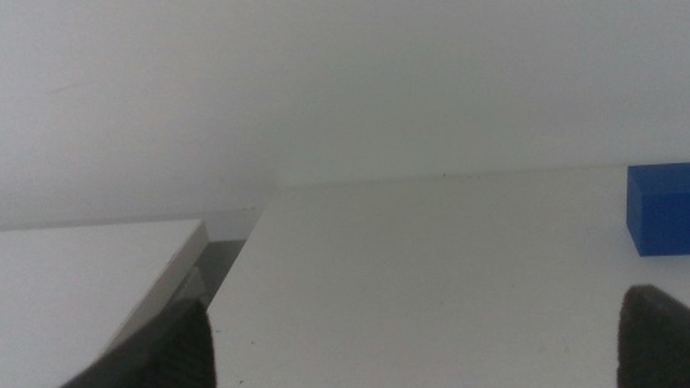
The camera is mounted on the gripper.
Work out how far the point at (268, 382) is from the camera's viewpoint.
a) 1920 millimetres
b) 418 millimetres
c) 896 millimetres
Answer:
b
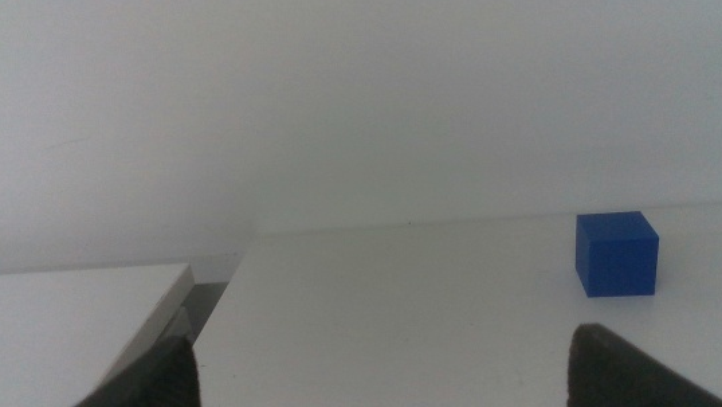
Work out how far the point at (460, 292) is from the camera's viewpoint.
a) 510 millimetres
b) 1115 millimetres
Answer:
a
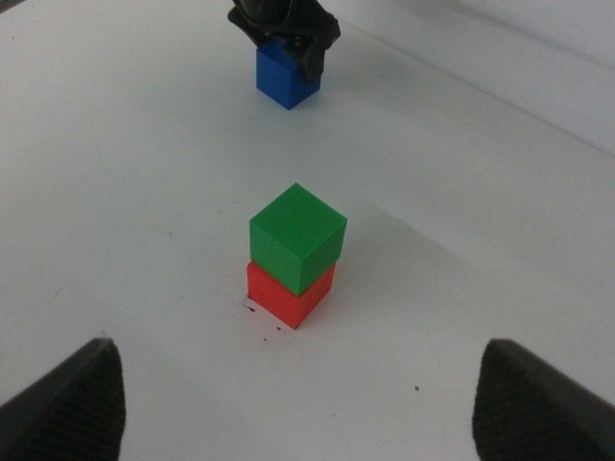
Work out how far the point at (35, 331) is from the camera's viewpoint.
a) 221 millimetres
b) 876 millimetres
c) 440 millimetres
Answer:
c
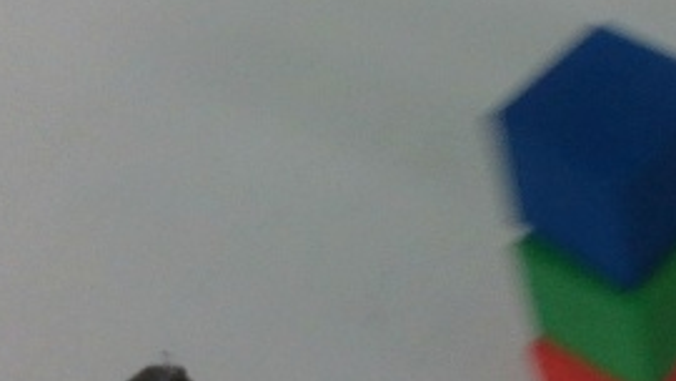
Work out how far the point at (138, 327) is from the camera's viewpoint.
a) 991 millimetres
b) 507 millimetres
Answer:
b
